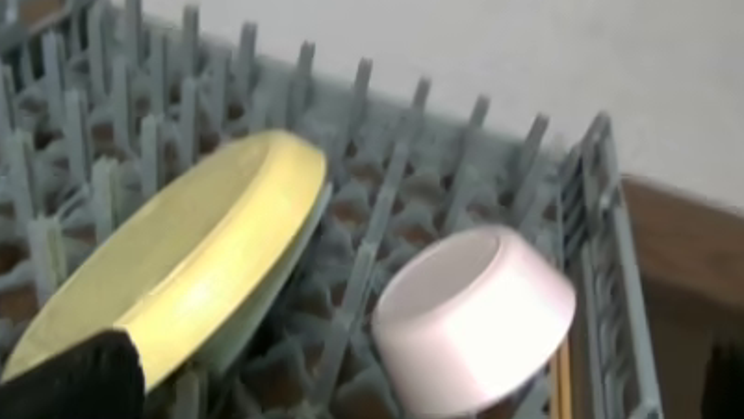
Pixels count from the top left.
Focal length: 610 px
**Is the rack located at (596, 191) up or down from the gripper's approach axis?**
down

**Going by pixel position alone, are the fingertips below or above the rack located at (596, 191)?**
below

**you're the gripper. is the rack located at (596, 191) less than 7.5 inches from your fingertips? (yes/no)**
no

